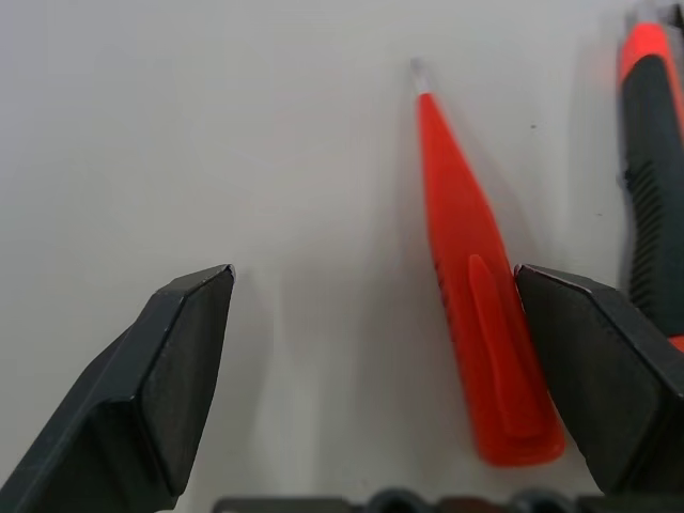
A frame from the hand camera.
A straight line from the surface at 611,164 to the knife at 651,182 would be 13mm long.
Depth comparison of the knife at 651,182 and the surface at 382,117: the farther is the surface at 382,117.
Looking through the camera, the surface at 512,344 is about 95mm away.
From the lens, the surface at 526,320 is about 95mm away.
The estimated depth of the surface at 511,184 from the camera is 121mm.
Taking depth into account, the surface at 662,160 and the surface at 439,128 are 60mm apart.
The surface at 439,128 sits 127mm from the camera.
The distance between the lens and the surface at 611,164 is 121mm.
